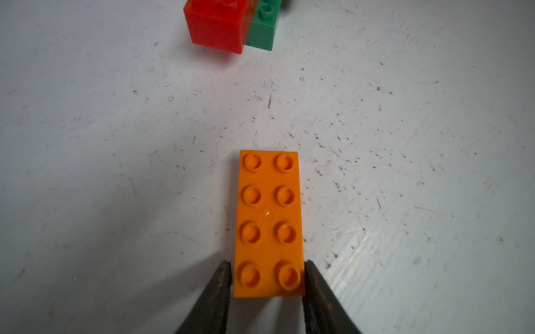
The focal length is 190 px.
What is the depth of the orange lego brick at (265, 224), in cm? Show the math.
Real size ≈ 3.1 cm
Edge pixels: (236, 224), (301, 224)
Size in the image = 301 - 236 = 65 px
Depth = focal length × real size / size in the image = 190 × 3.1 / 65 = 9.1 cm
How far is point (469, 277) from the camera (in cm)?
10.8
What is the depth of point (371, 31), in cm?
16.5
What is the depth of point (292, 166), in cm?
9.7
